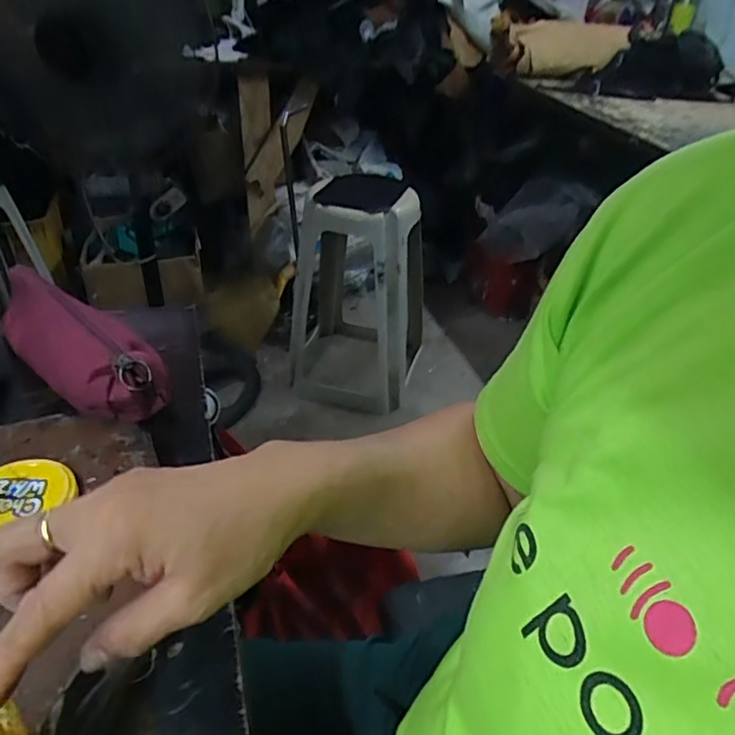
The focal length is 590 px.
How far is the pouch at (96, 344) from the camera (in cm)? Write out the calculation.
Endpoints: (9, 273), (166, 403)
Physical size ≈ 18.0 cm
Size in the image = √((166 - 9)² + (403 - 273)²) = 204 px
Depth = focal length · physical size / size in the image = 590 · 18.0 / 204 = 52.1 cm
